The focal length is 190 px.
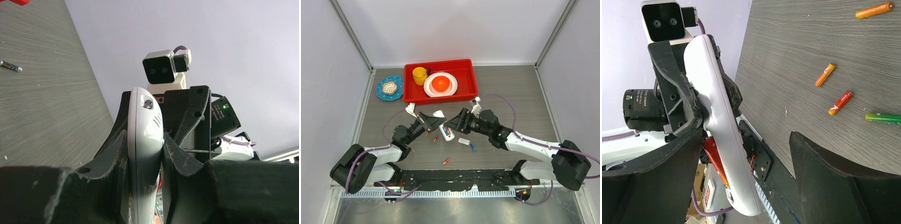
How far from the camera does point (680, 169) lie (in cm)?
10.2

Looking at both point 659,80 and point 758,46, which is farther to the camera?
point 758,46

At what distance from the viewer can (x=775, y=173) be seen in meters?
0.416

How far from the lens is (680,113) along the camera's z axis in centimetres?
19.2

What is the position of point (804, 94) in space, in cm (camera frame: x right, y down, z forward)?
(9.6, -3.2, 35.5)

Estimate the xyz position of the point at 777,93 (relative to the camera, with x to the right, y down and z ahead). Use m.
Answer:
(0.059, -0.043, 0.430)

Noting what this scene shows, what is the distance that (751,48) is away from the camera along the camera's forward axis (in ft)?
1.842

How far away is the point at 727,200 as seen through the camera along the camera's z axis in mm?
660

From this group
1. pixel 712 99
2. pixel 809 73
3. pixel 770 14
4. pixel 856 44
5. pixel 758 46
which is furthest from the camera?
pixel 758 46

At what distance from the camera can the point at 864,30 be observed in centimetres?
25.6

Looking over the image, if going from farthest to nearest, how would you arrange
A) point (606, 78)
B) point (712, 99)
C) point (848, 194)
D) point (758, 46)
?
1. point (606, 78)
2. point (758, 46)
3. point (712, 99)
4. point (848, 194)

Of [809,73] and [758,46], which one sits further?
[758,46]

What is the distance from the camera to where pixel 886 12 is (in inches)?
9.13

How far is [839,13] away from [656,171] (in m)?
0.328

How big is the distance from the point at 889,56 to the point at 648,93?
1.028 feet

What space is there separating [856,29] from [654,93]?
29.5cm

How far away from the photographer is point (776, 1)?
45.2cm

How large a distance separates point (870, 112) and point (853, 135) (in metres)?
0.039

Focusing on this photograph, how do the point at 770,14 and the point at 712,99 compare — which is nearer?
the point at 712,99

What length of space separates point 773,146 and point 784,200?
0.362 feet

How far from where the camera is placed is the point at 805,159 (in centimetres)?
10.8

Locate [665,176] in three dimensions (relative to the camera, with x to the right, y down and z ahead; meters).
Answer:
(-0.038, 0.029, 0.084)

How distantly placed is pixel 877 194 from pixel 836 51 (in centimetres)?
28.7
